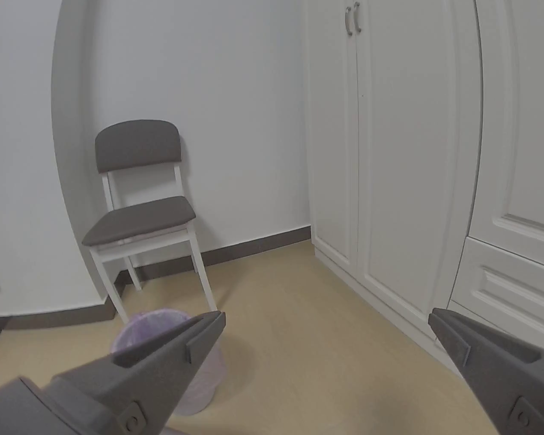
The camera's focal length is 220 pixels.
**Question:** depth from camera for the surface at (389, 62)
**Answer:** Roughly 44.8cm.

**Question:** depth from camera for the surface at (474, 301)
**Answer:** Roughly 35.6cm.

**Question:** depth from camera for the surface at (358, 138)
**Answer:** Roughly 64.7cm.

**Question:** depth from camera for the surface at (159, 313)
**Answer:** Roughly 58.3cm.

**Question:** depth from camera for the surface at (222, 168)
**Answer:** Roughly 112.9cm.

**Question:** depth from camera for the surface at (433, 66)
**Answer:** Roughly 33.4cm.

